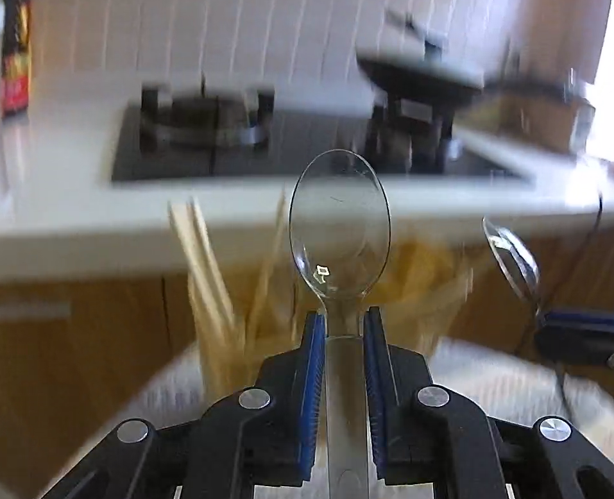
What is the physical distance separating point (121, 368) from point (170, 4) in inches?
28.65

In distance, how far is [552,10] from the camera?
1.040 meters

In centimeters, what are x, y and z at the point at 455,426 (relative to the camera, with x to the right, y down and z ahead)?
(2.7, 3.4, 6.6)

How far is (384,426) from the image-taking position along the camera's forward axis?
2.94 inches

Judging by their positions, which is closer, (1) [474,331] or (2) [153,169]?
(2) [153,169]

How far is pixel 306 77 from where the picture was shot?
0.918 metres

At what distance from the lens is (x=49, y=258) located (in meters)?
0.309

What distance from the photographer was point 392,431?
7.2cm

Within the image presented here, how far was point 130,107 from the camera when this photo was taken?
669mm

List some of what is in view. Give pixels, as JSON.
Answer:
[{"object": "clear spoon", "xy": [340, 224]}, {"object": "yellow basket", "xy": [430, 288]}]

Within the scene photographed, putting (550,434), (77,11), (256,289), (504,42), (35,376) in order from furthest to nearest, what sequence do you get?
(504,42) > (77,11) > (35,376) > (256,289) > (550,434)

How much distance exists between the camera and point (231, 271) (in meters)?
0.249

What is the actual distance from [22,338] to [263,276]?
321 mm

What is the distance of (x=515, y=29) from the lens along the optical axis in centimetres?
103.8

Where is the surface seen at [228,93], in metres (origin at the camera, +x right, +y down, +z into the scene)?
(-0.142, -0.269, 0.641)

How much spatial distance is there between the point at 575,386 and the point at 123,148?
25.08 inches

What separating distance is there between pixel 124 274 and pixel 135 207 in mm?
66

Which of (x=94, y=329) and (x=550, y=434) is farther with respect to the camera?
(x=94, y=329)
